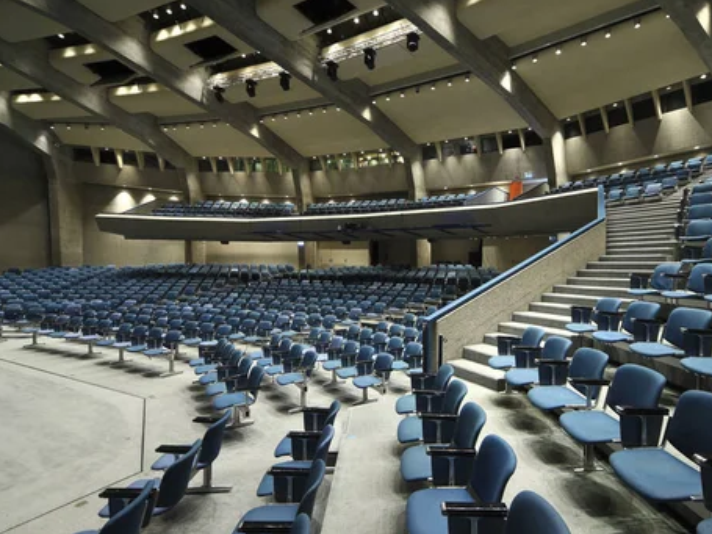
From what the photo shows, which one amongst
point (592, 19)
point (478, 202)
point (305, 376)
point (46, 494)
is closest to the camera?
point (46, 494)

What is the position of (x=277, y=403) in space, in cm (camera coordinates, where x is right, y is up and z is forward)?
(-116, -207, 669)

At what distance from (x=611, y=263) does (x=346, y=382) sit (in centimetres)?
516

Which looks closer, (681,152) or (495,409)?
(495,409)

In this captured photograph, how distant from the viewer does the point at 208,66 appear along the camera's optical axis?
65.1ft

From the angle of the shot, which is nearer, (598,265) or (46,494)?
(46,494)

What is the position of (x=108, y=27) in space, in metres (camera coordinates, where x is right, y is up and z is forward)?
(-8.78, 8.61, 15.91)

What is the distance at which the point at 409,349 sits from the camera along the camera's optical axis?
6821 mm

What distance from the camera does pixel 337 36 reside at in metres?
17.0

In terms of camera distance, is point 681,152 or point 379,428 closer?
point 379,428

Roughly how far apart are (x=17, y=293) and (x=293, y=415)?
1385 centimetres

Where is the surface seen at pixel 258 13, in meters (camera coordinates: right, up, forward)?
(-3.23, 8.61, 14.59)

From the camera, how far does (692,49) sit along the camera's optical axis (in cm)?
1265

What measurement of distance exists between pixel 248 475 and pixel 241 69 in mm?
19156

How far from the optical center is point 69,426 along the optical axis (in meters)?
5.93

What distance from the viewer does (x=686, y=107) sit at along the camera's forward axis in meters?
14.5

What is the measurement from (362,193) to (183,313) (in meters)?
15.9

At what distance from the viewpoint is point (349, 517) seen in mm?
2940

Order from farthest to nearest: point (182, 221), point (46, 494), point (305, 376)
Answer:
point (182, 221) → point (305, 376) → point (46, 494)

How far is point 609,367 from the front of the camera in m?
4.68

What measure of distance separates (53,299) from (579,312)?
1575cm

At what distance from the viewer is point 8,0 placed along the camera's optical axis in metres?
14.8

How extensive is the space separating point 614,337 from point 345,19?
13.7m
